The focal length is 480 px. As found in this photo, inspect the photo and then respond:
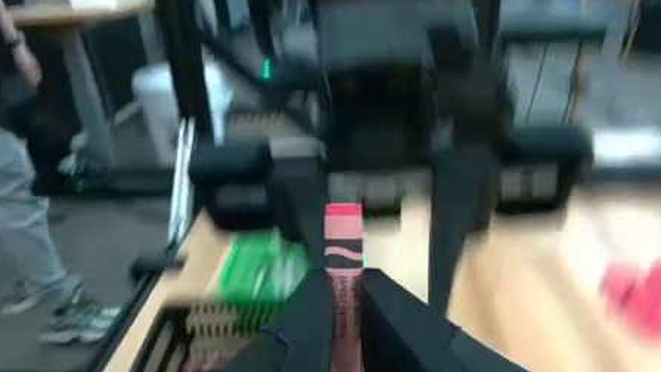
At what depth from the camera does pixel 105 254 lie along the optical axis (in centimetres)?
200.6

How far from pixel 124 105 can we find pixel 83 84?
40.03 inches

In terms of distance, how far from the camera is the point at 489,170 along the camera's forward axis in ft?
0.697

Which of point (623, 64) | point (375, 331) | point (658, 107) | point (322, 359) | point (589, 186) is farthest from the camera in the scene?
point (623, 64)

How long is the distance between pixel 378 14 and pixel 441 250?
10.2cm

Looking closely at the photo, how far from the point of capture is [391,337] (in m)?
0.079

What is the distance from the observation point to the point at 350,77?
0.209 m

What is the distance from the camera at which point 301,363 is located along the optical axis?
2.45 inches

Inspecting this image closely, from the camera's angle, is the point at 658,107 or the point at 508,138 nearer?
the point at 508,138

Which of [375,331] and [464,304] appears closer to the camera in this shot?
[375,331]

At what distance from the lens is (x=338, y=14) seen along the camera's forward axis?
0.676 feet

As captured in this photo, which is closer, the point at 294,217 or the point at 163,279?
the point at 294,217

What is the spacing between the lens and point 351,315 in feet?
0.327

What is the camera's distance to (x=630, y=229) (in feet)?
1.796

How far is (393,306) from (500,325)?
0.376 meters

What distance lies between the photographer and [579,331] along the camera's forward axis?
409 mm

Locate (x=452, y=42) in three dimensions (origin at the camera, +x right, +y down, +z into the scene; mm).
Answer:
(50, -59, 203)

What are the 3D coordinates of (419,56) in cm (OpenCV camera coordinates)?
(3.6, -5.3, 20.1)

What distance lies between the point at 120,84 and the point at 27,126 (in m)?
2.582

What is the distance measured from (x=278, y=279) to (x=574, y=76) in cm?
111.5

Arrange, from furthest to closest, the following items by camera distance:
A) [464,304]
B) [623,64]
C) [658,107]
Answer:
1. [623,64]
2. [658,107]
3. [464,304]

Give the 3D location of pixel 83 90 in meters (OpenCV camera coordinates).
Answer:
(-1.166, -0.449, 2.204)

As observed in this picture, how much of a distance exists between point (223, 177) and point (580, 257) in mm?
417
